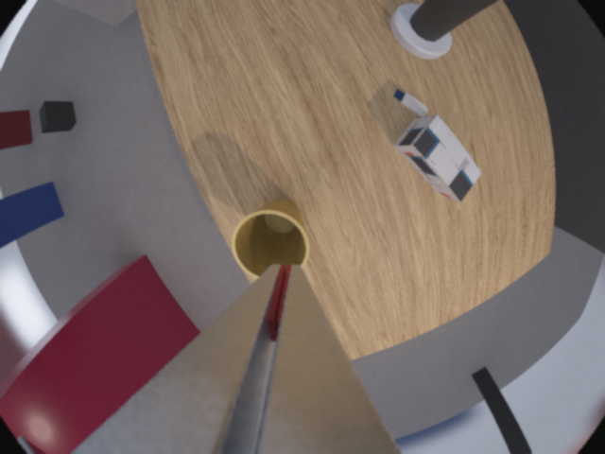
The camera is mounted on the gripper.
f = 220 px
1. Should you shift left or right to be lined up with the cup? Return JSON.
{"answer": "left"}
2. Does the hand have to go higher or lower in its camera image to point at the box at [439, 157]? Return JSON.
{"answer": "up"}
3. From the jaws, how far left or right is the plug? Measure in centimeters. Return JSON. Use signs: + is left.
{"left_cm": -13.9}
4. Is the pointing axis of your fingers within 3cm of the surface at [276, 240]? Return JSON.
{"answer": false}
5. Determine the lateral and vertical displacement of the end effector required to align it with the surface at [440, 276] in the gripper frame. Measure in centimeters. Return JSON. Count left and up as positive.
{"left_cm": -23.5, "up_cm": -13.6}
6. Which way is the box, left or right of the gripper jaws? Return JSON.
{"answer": "right"}
